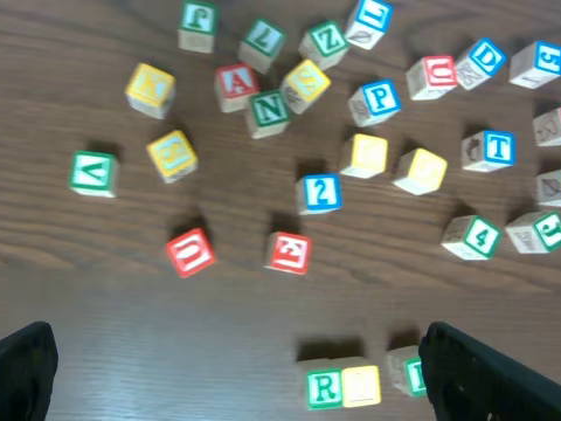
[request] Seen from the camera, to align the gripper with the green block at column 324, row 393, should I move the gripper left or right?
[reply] Right.
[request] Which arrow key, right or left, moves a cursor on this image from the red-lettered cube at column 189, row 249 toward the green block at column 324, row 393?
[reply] Right.
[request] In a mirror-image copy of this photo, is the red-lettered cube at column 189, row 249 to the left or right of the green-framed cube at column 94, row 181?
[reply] Left.
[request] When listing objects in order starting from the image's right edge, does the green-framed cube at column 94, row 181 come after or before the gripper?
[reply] After.
